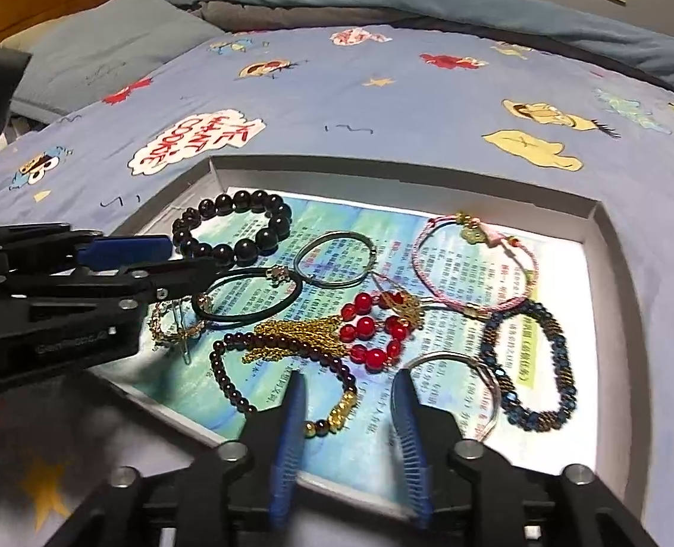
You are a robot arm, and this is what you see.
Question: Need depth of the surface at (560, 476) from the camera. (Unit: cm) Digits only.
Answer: 6.3

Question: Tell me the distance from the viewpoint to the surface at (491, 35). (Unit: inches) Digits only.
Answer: 31.3

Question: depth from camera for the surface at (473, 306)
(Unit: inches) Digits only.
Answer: 6.8

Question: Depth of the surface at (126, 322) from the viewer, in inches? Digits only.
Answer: 4.1

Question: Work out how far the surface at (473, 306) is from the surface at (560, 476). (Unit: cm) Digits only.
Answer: 11.5

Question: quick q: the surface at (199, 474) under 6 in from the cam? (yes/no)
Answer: yes

